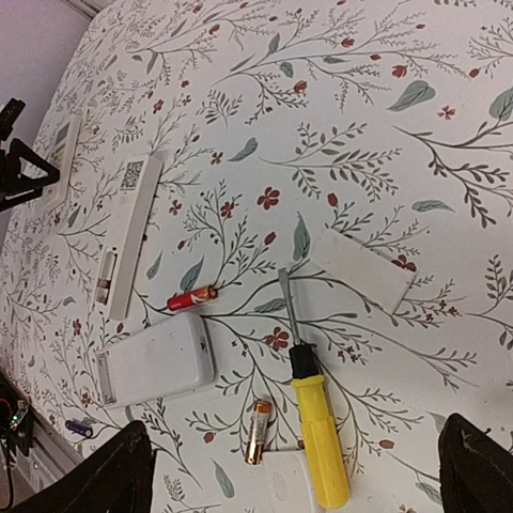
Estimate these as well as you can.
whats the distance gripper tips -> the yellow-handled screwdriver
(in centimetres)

approx. 10.1 centimetres

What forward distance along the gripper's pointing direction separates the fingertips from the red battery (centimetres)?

approx. 15.0 centimetres

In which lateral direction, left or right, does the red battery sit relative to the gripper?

left

